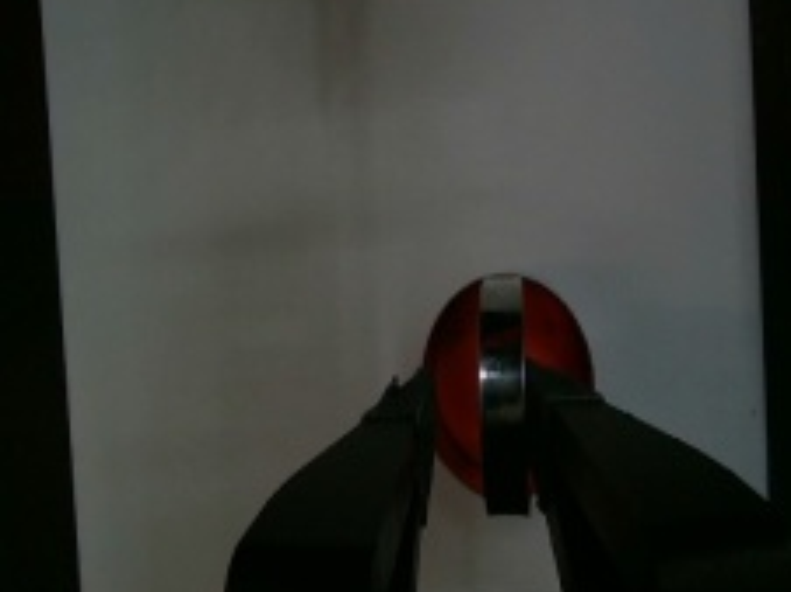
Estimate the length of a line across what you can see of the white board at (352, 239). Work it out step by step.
Physical span ~ 27.7 cm
Edges: (60, 251), (753, 224)
Span in the image = sqrt((753 - 60)**2 + (251 - 224)**2) = 694 px
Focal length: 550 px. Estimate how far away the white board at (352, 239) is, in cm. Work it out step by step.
Distance = focal length * physical span / span in the image = 550 * 27.7 / 694 = 22.0 cm
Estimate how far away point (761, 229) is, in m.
0.21
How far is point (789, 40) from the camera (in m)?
0.21
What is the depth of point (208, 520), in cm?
22.3
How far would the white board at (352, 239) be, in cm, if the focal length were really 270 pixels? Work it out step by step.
Distance = focal length * physical span / span in the image = 270 * 27.7 / 694 = 10.8 cm
